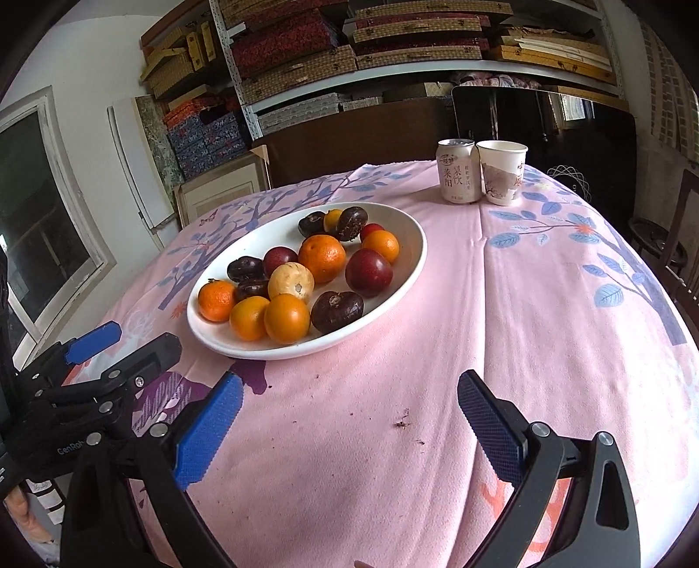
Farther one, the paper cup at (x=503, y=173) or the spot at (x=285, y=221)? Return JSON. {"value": "spot at (x=285, y=221)"}
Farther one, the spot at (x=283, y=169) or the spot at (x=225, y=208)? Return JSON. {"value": "spot at (x=283, y=169)"}
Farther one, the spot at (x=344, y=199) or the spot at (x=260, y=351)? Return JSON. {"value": "spot at (x=344, y=199)"}
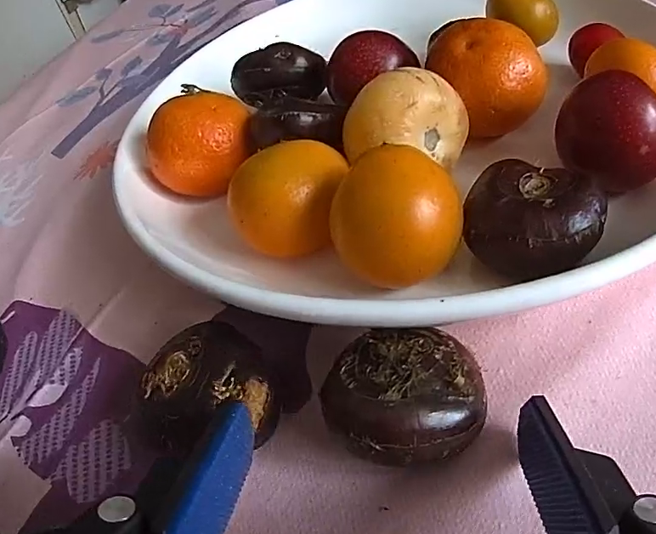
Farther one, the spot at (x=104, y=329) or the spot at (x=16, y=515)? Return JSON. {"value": "spot at (x=104, y=329)"}
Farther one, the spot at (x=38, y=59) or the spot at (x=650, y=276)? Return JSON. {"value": "spot at (x=38, y=59)"}
